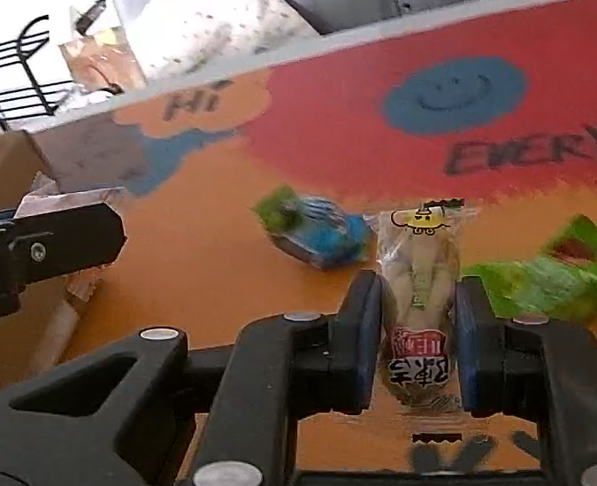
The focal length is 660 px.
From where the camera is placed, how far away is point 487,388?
0.10 m

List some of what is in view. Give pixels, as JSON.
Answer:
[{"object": "clear snack packet", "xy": [419, 299]}]

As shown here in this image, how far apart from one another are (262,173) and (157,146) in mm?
119

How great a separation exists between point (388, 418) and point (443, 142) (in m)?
0.28

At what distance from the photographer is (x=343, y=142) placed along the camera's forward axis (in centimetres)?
41.0

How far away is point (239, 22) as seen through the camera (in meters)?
0.99

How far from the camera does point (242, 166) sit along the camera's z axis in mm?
432

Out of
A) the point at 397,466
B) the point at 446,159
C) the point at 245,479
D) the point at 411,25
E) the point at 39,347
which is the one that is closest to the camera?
the point at 245,479

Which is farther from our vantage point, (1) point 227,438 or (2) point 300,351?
(2) point 300,351

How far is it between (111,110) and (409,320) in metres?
0.51

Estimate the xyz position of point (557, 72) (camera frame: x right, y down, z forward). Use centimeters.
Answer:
(16.4, -10.7, 38.8)

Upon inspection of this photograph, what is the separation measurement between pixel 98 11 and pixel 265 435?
204.7 centimetres

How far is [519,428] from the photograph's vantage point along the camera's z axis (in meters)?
0.23

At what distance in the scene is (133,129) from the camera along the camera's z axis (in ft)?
1.75

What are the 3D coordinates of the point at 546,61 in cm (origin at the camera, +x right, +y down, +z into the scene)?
(16.2, -11.8, 40.2)

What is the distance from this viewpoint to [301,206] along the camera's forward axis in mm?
324

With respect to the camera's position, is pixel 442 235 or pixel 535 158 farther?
pixel 535 158

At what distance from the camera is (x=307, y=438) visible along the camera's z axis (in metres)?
0.26
